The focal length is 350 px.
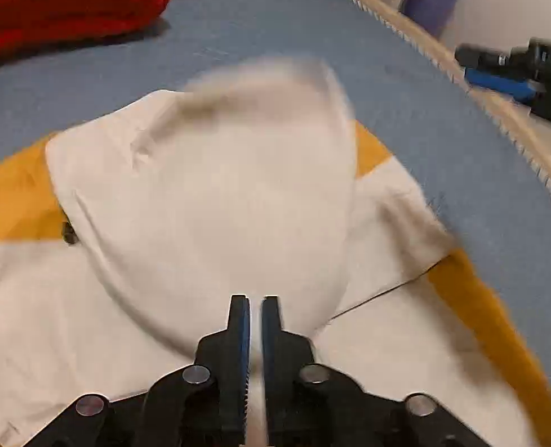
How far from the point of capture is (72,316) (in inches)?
9.98

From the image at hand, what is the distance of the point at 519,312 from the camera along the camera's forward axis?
1.376 ft

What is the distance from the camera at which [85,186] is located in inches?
11.49

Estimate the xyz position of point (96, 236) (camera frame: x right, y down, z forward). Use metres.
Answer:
(-0.156, 0.012, 0.273)

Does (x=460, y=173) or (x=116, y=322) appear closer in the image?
(x=116, y=322)

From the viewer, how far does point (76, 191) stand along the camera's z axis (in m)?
0.29

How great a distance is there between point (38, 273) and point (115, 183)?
11.3 cm

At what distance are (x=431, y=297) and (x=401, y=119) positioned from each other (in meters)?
0.39

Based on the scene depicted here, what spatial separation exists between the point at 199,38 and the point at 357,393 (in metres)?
0.70

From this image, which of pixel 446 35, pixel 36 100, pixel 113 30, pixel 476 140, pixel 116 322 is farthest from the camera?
pixel 446 35

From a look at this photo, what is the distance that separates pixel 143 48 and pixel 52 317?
51.3 centimetres

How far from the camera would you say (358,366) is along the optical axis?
0.31 m

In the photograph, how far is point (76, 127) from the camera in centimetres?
32.4

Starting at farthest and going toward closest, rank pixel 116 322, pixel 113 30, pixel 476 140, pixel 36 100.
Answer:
1. pixel 476 140
2. pixel 113 30
3. pixel 36 100
4. pixel 116 322

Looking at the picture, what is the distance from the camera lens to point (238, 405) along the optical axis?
0.247 feet

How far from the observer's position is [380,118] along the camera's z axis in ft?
1.97

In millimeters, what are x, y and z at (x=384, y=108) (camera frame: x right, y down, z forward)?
(216, -222, 627)

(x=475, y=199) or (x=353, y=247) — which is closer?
(x=353, y=247)

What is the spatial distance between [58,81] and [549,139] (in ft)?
4.69

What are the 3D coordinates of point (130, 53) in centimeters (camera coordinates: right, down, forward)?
(-26.0, -30.9, 53.2)

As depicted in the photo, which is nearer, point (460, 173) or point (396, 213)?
point (396, 213)

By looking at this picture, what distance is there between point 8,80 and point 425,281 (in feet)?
2.34

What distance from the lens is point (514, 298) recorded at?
0.43 m
